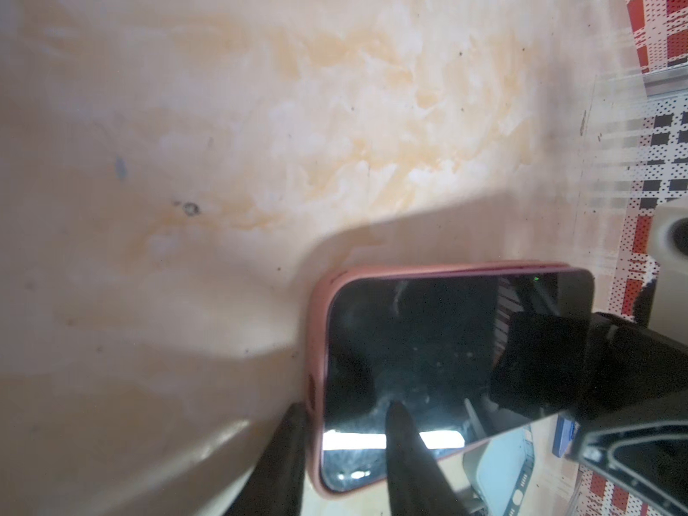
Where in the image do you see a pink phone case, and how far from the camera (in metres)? 315,357, 0.090 m
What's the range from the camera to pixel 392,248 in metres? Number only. 0.117
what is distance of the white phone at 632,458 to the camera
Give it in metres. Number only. white phone not visible
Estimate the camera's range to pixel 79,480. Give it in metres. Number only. 0.063
